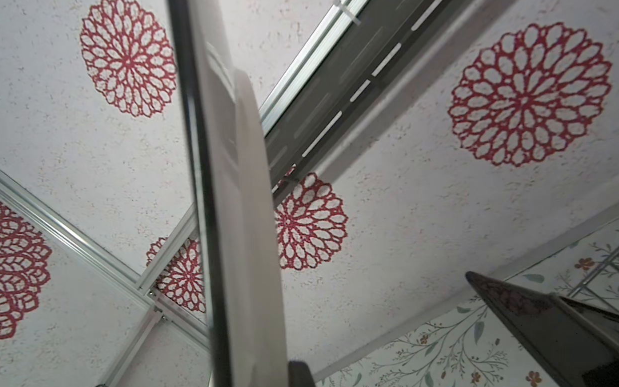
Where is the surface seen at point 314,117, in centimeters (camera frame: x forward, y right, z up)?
(43.4, 0.3, 9.1)

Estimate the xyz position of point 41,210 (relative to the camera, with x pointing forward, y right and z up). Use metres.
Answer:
(0.671, -0.590, -0.034)

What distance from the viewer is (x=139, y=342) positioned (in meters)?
0.663

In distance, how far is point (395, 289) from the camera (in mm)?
642

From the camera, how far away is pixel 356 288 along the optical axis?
0.657 m

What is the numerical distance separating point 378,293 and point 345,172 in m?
0.241

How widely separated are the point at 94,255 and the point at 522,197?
0.813m

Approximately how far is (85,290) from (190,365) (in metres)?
0.280

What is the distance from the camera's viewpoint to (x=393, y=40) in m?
0.332

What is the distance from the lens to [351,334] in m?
0.715

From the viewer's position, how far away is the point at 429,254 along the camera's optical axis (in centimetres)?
59.7

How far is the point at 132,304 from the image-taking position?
0.720m

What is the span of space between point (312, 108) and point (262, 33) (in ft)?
0.405

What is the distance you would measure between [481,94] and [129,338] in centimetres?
73.8

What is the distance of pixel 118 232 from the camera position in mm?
683

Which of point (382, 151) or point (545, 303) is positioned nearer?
point (545, 303)

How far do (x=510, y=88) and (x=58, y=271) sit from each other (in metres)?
0.850

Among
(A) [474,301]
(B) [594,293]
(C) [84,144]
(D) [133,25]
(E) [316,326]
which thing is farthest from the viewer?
(E) [316,326]

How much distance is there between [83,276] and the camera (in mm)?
679

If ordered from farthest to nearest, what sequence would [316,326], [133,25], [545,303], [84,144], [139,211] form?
[316,326] > [139,211] > [84,144] > [133,25] > [545,303]

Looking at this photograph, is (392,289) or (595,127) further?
(392,289)

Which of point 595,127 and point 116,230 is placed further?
point 116,230

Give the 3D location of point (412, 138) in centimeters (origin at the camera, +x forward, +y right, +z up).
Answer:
(50.9, 14.5, 7.5)
